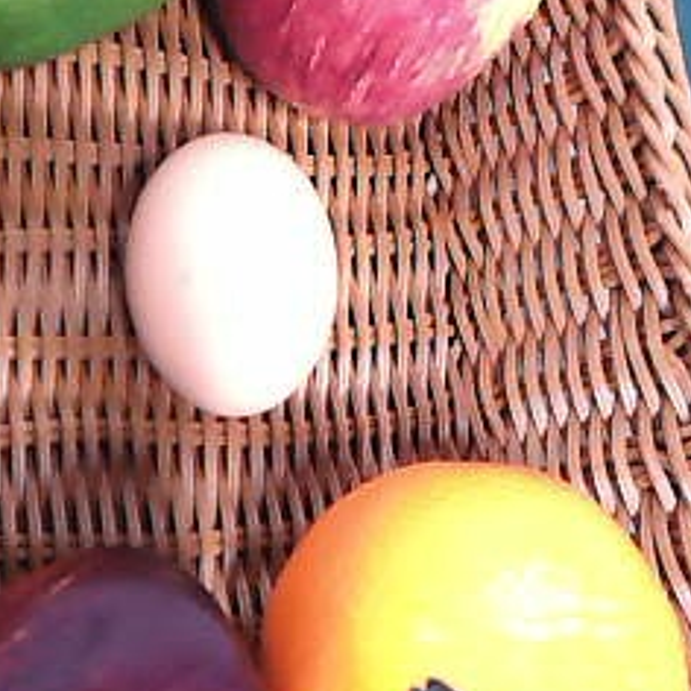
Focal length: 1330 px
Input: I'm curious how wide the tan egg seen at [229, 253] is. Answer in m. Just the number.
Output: 0.042
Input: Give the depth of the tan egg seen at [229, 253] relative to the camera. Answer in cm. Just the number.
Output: 25.9
